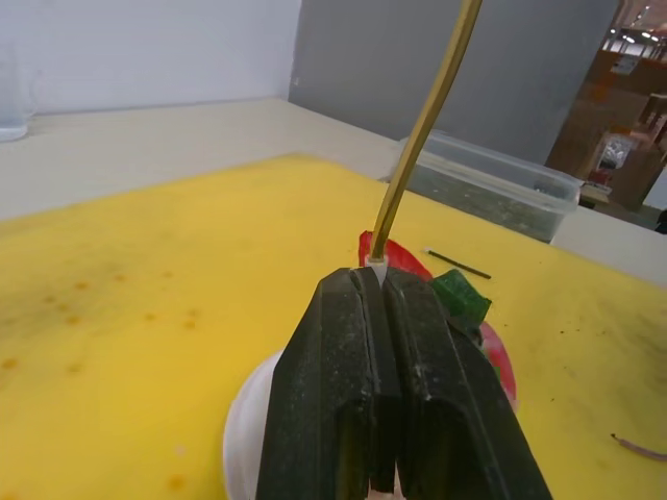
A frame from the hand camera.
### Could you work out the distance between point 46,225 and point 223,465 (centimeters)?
Straight line: 21.2 cm.

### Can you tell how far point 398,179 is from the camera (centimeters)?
Maybe 8.6 cm.

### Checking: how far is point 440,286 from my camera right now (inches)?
Roughly 4.3 in.

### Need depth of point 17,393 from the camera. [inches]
Roughly 6.4 in.

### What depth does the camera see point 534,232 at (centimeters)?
Approximately 44.8 cm.

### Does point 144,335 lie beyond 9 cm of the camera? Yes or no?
yes

